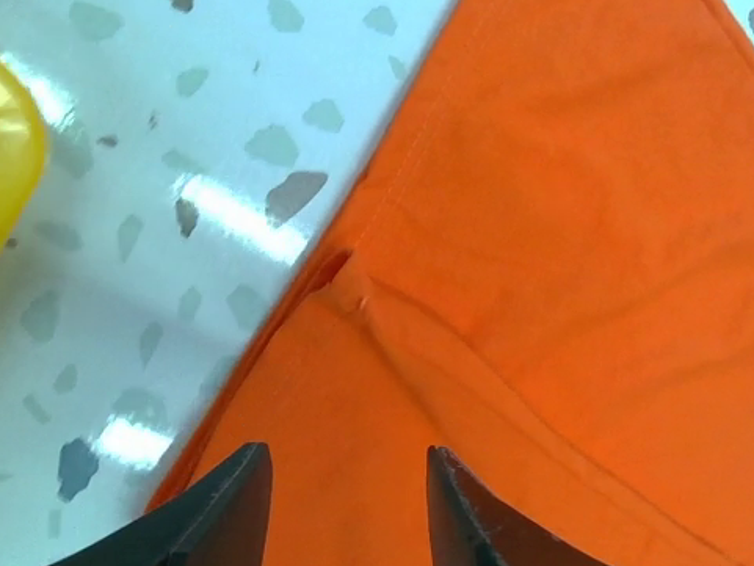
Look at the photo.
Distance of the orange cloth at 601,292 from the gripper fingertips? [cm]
Right now, the orange cloth at 601,292 is 17.5 centimetres from the gripper tips.
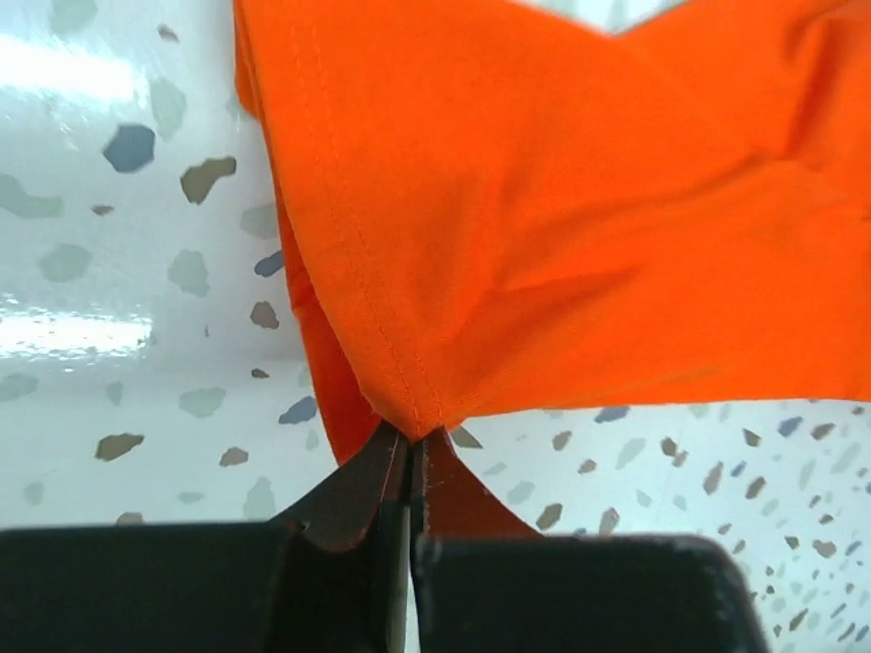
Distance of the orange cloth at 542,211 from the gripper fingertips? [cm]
Right now, the orange cloth at 542,211 is 10.4 centimetres from the gripper tips.
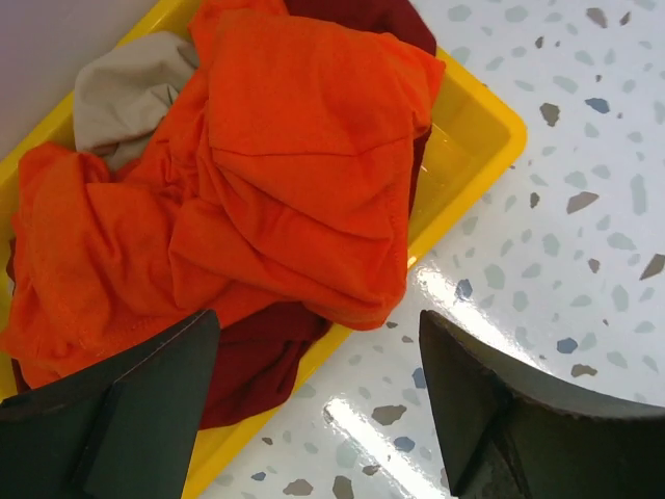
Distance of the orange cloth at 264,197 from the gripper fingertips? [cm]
Right now, the orange cloth at 264,197 is 8.8 centimetres from the gripper tips.
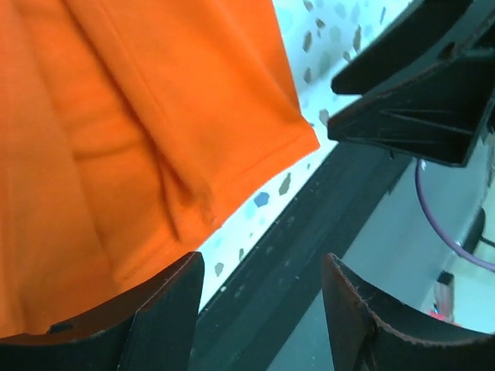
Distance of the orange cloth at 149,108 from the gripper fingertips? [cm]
Right now, the orange cloth at 149,108 is 8.6 centimetres from the gripper tips.
